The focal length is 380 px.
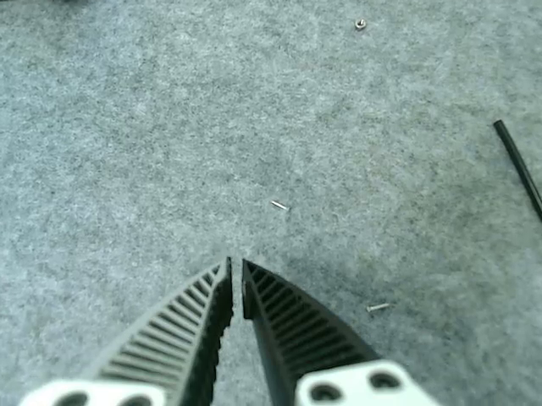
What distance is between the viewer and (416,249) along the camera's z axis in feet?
0.559

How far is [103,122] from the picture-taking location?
185 millimetres

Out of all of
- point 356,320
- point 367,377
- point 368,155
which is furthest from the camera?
point 368,155

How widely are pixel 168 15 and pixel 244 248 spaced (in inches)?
5.13

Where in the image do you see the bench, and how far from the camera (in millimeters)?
(170, 127), 185 millimeters

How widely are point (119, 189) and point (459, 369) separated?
0.542ft

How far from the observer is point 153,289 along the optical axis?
16.4cm

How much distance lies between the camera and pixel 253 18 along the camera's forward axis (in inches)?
7.99

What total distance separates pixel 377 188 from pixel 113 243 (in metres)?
0.121

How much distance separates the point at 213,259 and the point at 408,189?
95 millimetres

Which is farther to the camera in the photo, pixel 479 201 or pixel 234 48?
pixel 234 48

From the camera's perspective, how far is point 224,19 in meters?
0.202

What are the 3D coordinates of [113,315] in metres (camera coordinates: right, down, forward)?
(-0.065, 0.047, 0.160)

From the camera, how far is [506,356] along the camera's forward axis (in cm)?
15.9

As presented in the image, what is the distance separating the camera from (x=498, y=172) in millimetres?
181

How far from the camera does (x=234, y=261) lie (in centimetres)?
16.8

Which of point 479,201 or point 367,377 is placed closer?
point 367,377

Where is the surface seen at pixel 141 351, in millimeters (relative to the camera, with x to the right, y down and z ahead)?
(-28, 32, 84)
